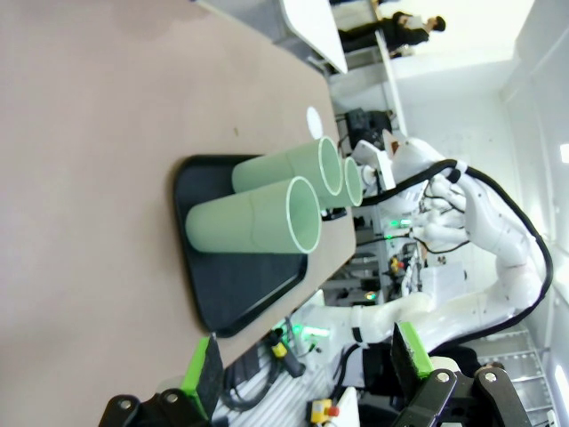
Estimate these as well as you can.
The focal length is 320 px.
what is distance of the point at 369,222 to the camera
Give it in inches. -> 88.1 inches from the camera.
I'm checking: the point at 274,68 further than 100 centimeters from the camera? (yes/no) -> no
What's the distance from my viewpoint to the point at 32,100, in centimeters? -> Approximately 23.3 centimeters.
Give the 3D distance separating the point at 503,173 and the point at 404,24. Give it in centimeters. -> 259.1 centimeters
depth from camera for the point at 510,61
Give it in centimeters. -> It's 299.2 centimeters away.
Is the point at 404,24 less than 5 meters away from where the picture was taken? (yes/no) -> yes
